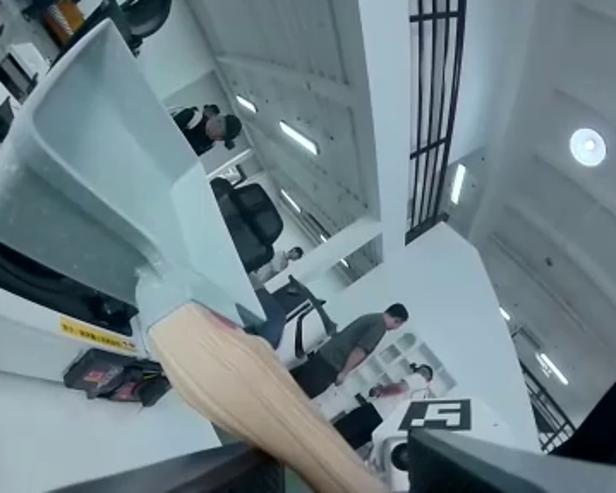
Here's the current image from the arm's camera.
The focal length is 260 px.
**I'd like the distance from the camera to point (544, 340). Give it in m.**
3.9

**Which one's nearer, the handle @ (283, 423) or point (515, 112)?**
handle @ (283, 423)

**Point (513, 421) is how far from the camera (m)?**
2.0

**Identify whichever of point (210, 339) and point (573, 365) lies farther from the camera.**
point (573, 365)

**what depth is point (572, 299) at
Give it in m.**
3.2

